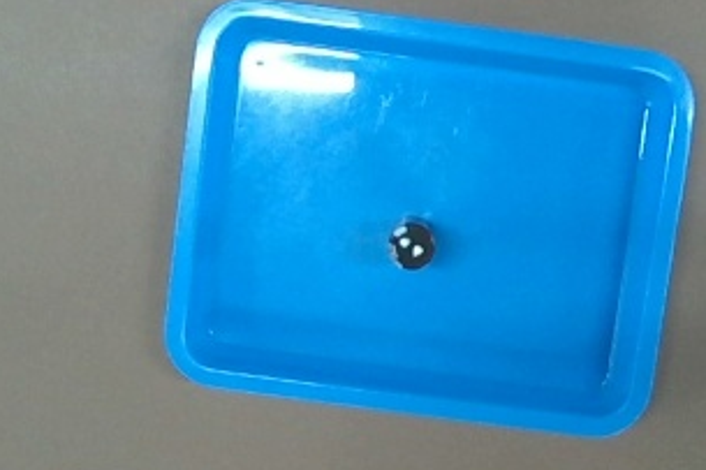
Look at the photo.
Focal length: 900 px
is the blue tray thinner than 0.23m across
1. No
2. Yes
1.
